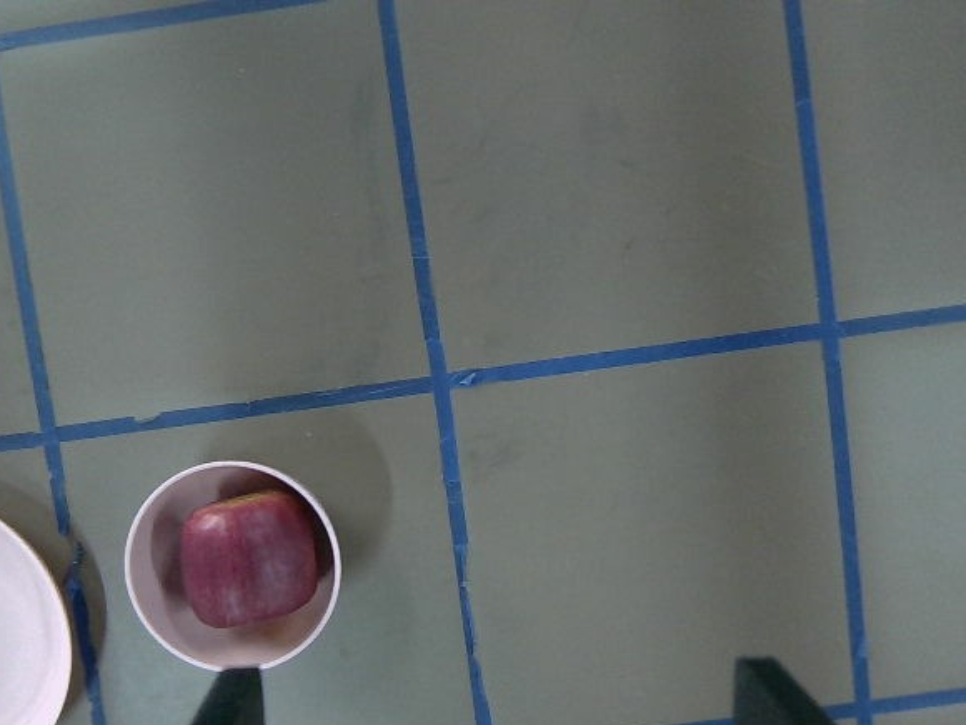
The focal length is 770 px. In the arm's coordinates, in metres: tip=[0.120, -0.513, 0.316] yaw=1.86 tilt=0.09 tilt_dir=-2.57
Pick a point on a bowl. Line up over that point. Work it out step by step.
Bowl: at (268, 642)
Spot straight below the gripper: (475, 489)
Error right in the picture ≈ -0.120 m
Error up in the picture ≈ -0.080 m
Picture right, in the arm's axes = (cos(yaw), sin(yaw)) = (cos(1.86), sin(1.86)) = (-0.285, 0.958)
Picture up, in the arm's axes = (-sin(yaw), cos(yaw)) = (-0.958, -0.285)
Move = error right * picture right + error up * picture up = -0.120 * (-0.285, 0.958) + (-0.080) * (-0.958, -0.285) = (0.111, -0.092) m
Goal = tip + move = (0.120, -0.513) + (0.111, -0.092) = (0.231, -0.605) m
Length of the move = sqrt(0.111^2 + (-0.092)^2) = 0.144 m
Lined up before moving (within 0.02 m)? 0.144 >= 0.02, so no
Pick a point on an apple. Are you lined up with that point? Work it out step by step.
Apple: at (250, 559)
Spot straight below the gripper: (475, 489)
Error right in the picture ≈ -0.122 m
Error up in the picture ≈ -0.026 m
Picture right, in the arm's axes = (cos(yaw), sin(yaw)) = (cos(1.86), sin(1.86)) = (-0.285, 0.958)
Picture up, in the arm's axes = (-sin(yaw), cos(yaw)) = (-0.958, -0.285)
Move = error right * picture right + error up * picture up = -0.122 * (-0.285, 0.958) + (-0.026) * (-0.958, -0.285) = (0.060, -0.109) m
Goal = tip + move = (0.120, -0.513) + (0.060, -0.109) = (0.180, -0.622) m
Length of the move = sqrt(0.060^2 + (-0.109)^2) = 0.124 m
Lined up (within 0.02 m)? 0.124 >= 0.02, so no
